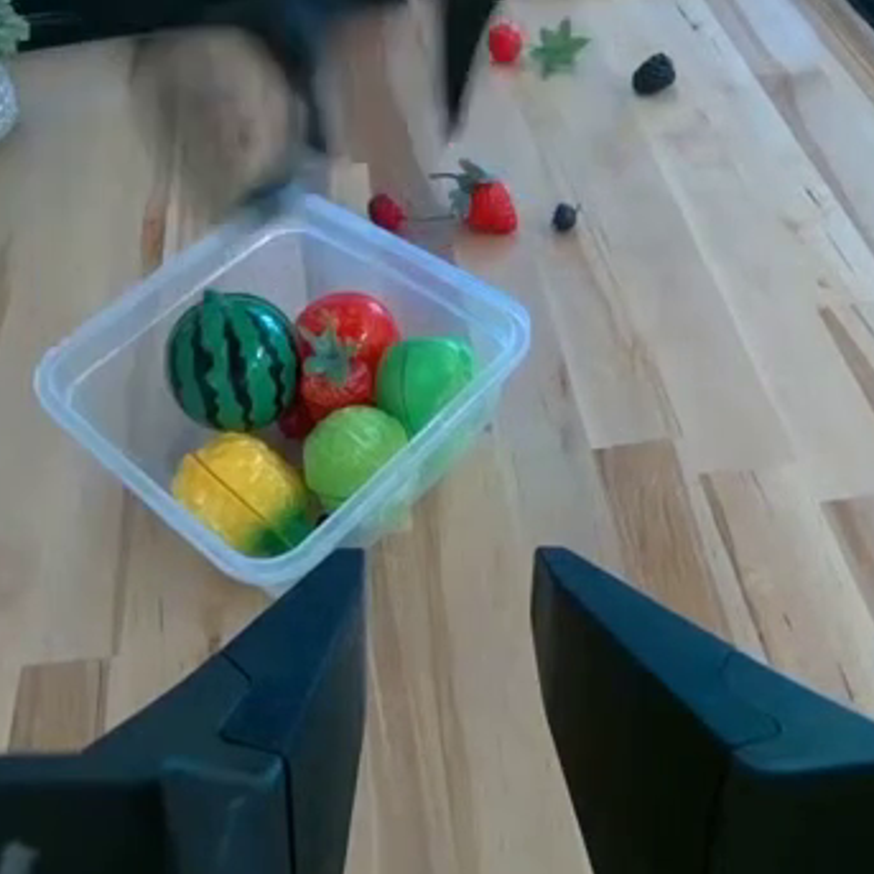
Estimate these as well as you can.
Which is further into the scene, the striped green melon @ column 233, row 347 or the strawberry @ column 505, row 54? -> Looks like the strawberry.
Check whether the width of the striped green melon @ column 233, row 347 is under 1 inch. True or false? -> False
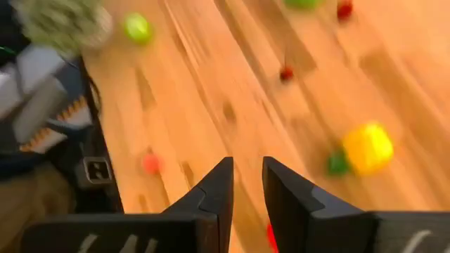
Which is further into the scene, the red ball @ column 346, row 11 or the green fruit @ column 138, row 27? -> Looks like the green fruit.
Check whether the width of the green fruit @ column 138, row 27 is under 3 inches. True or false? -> True
